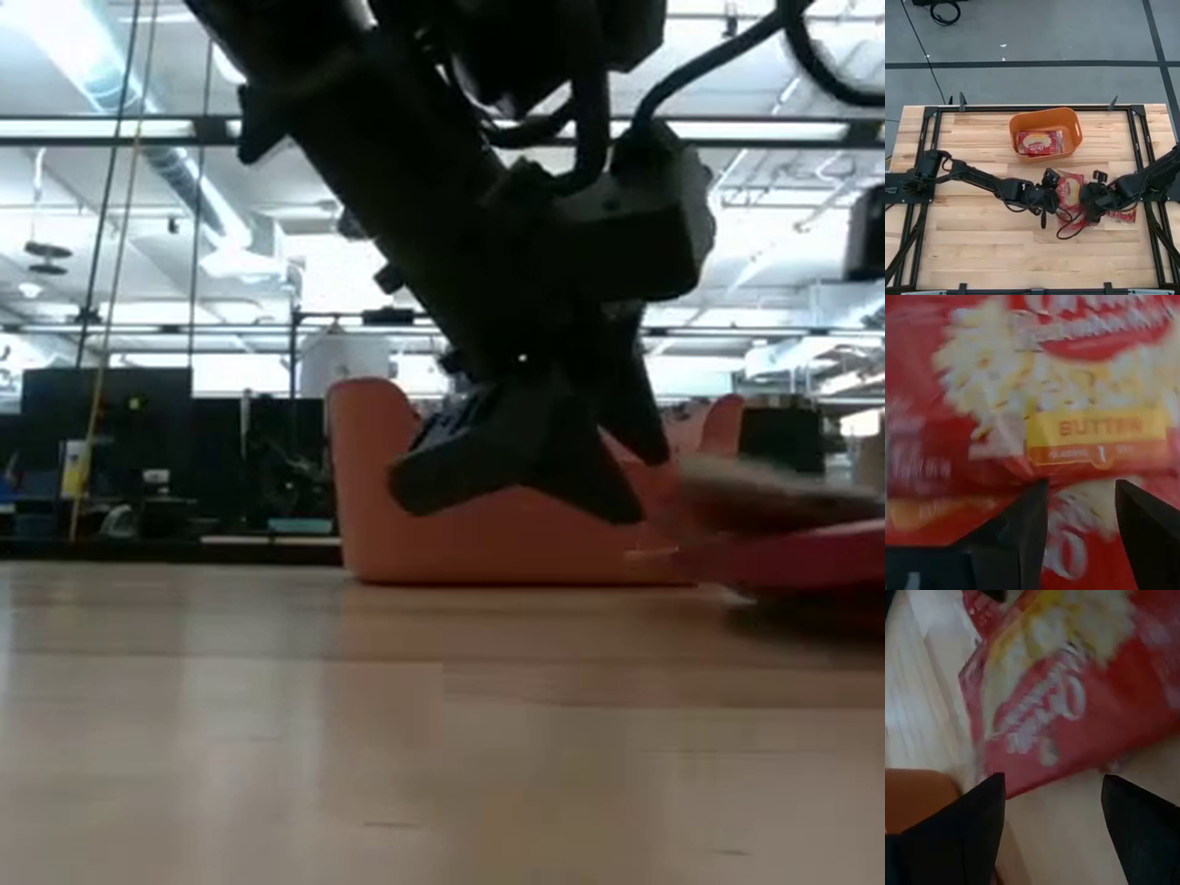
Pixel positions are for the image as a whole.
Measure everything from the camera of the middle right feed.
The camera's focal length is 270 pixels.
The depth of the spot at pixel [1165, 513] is 7.1 centimetres.
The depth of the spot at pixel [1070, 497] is 11.9 centimetres.
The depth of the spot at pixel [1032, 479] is 11.9 centimetres.
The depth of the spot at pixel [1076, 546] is 11.9 centimetres.
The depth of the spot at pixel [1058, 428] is 11.3 centimetres.
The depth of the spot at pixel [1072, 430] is 11.2 centimetres.
